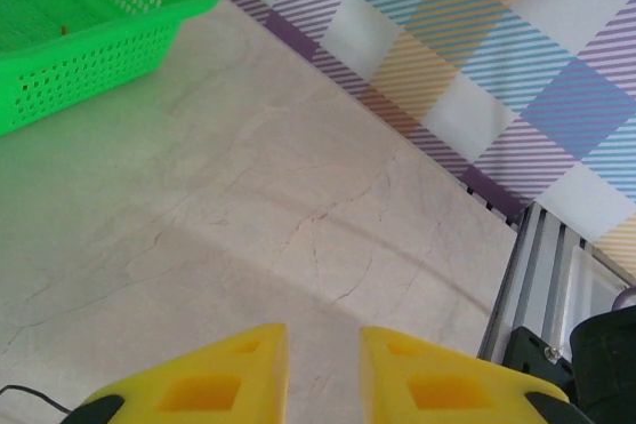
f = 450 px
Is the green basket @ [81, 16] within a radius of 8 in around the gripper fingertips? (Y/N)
N

